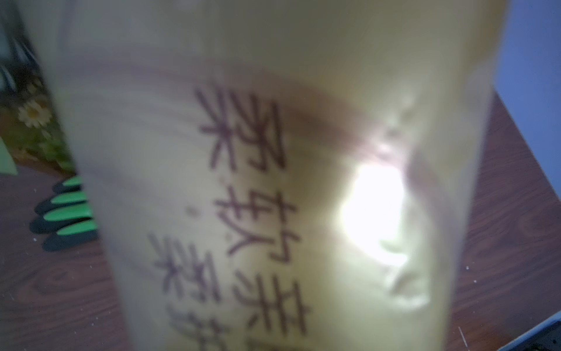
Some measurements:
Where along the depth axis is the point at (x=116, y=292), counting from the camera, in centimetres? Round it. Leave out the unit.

27

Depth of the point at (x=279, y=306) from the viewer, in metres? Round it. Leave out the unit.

0.14

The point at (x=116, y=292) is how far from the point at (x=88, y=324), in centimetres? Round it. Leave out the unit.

5

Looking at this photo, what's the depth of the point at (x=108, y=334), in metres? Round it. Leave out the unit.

0.26

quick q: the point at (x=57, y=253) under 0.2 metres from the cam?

no

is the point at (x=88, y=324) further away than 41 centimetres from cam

no

